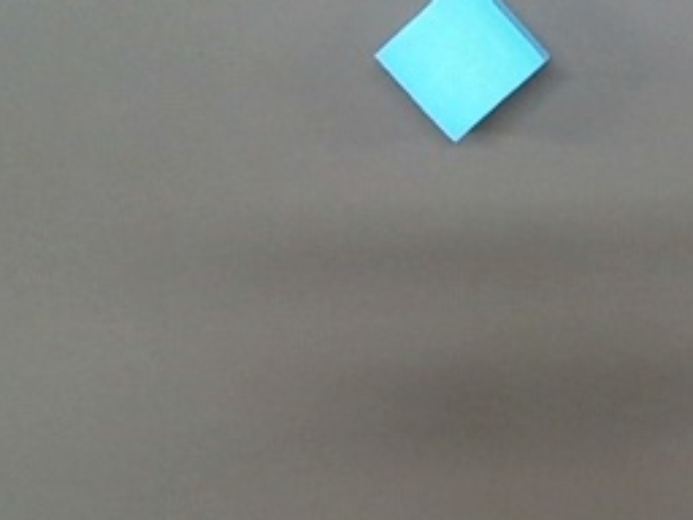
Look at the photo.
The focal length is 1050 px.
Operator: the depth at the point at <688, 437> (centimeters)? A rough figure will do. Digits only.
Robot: 59
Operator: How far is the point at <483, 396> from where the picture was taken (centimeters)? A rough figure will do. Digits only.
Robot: 62
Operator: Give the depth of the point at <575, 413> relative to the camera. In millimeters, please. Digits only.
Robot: 606
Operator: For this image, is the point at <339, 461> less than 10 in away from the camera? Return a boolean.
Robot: False
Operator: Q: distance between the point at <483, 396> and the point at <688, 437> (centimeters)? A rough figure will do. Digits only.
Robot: 12
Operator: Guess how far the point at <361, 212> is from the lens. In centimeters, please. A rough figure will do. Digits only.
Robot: 60
